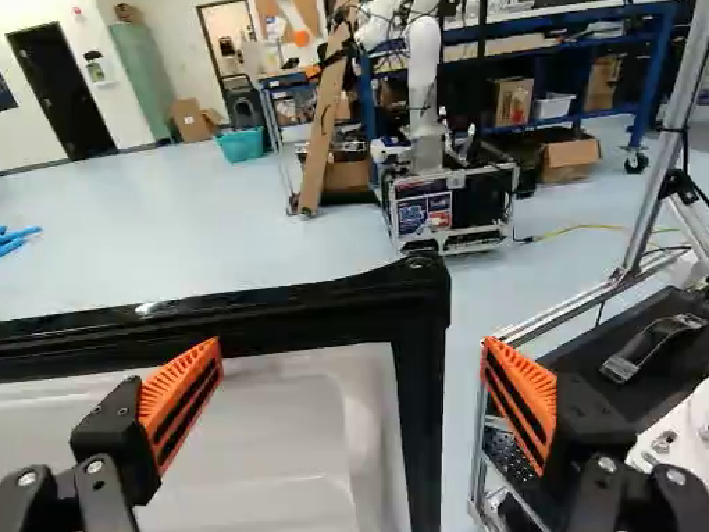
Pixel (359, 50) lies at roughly 136cm from the camera.
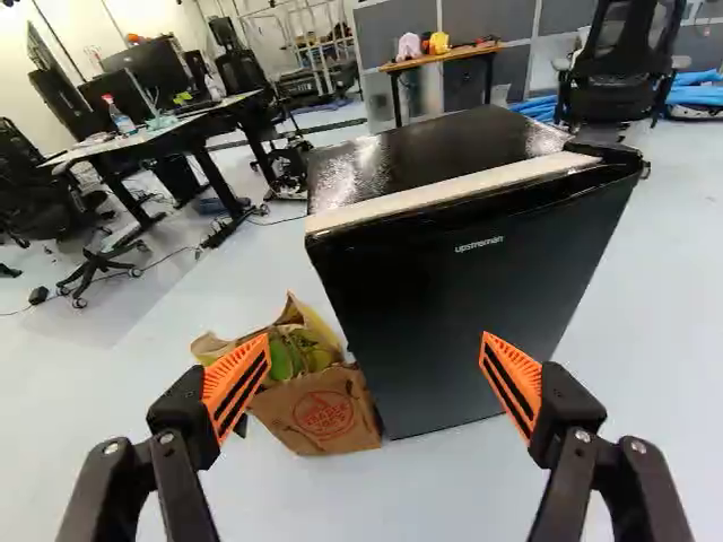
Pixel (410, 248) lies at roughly 36cm from the camera.
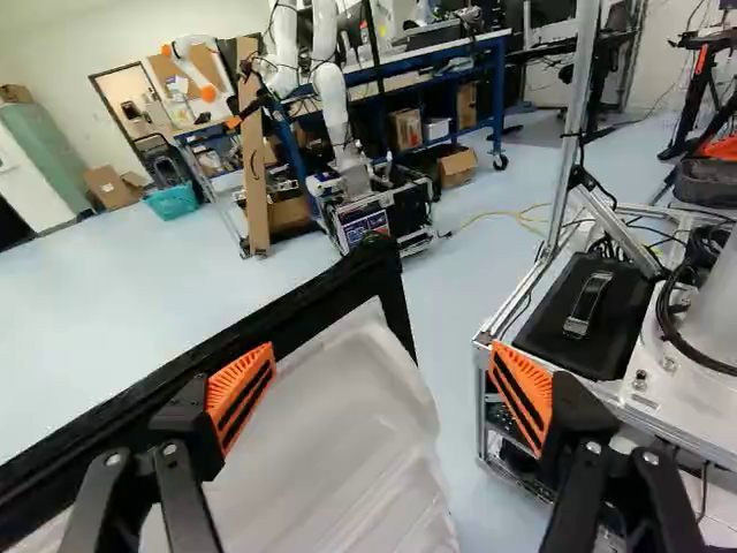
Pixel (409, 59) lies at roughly 185cm from the camera.
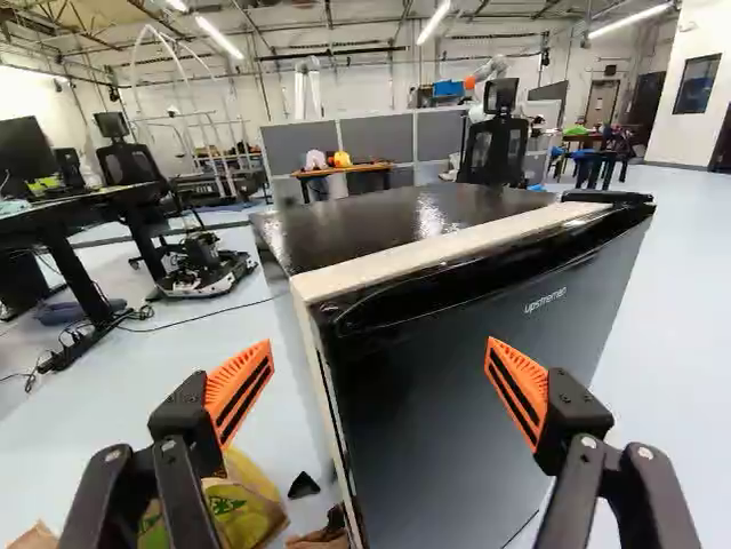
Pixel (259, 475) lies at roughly 72cm from the camera.
